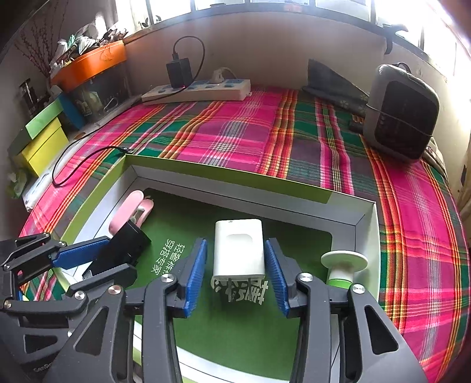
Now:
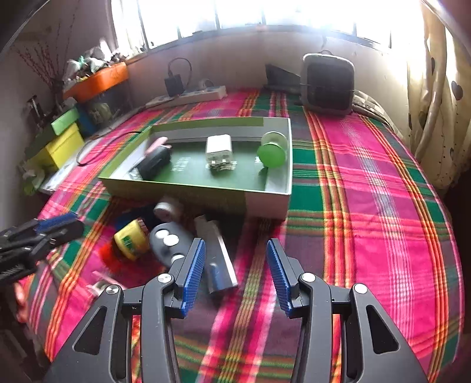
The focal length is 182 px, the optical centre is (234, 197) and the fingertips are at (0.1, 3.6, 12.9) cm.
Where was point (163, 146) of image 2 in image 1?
[133, 223]
